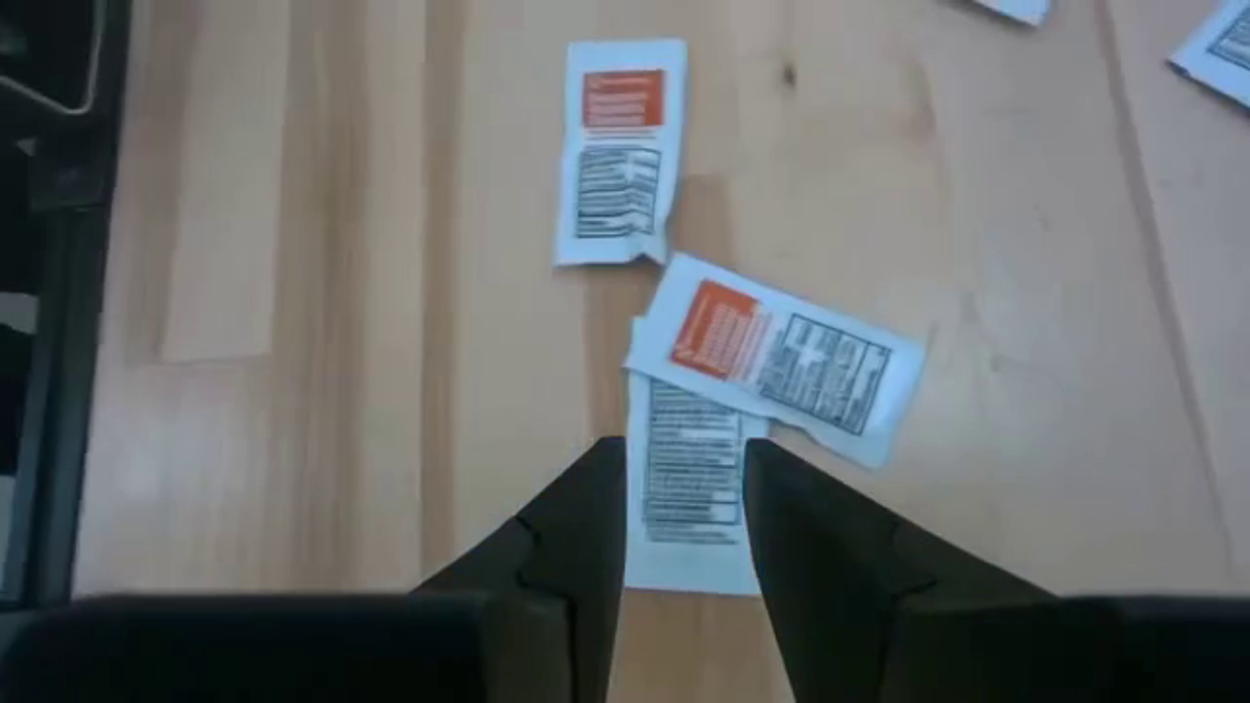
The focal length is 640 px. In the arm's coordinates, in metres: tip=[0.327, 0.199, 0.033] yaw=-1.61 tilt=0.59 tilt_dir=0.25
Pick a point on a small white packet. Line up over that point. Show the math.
Small white packet: at (627, 75)
Going straight down, the gripper lands at: (707, 467)
Error right in the image ≈ -0.018 m
Error up in the image ≈ 0.103 m
Image right, in the arm's axes = (cos(yaw), sin(yaw)) = (cos(-1.61), sin(-1.61)) = (-0.039, -0.999)
Image up, in the arm's axes = (-sin(yaw), cos(yaw)) = (0.999, -0.039)
Move = error right × image right + error up × image up = -0.018 × (-0.039, -0.999) + 0.103 × (0.999, -0.039) = (0.104, 0.014) m
Target = tip + move = (0.327, 0.199) + (0.104, 0.014) = (0.431, 0.213) m
Distance to move = √(0.104² + 0.014²) = 0.105 m
Already lined up (within 0.02 m)? 0.105 ≥ 0.02, so no
